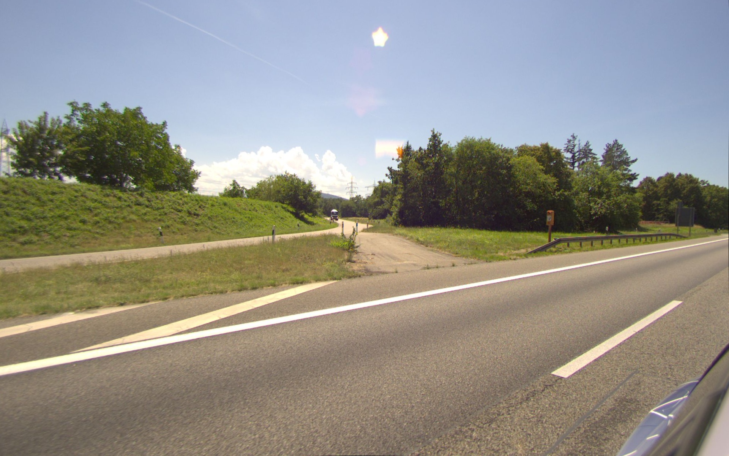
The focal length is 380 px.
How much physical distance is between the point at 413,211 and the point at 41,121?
33.6 metres

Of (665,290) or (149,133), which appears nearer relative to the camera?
(665,290)

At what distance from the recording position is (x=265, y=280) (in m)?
9.35

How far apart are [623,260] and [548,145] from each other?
3403 centimetres

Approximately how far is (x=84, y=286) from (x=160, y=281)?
5.33 ft

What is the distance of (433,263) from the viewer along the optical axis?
13732 millimetres

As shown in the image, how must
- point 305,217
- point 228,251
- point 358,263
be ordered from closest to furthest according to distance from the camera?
point 358,263
point 228,251
point 305,217

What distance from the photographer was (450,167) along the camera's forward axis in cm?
4446

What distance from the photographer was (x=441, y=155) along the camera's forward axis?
4287cm

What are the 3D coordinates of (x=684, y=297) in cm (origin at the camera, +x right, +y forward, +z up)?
(664, 772, -145)

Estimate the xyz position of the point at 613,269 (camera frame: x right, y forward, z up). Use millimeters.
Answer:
(8266, 12298, -1438)

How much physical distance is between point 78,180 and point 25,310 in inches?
1072

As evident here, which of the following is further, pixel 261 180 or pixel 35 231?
pixel 261 180

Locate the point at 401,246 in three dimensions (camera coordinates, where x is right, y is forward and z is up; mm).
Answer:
(2206, 20038, -1170)

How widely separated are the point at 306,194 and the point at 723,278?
167ft

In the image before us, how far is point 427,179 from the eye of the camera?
143 feet

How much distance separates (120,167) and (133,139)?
2.50m

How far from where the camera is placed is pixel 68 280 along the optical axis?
924 centimetres

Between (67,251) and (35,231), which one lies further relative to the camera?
(35,231)

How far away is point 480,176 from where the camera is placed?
131 ft

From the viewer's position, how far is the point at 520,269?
1233 cm

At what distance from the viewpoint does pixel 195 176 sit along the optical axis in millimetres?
42916

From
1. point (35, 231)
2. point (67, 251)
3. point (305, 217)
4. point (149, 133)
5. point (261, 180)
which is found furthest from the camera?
point (261, 180)
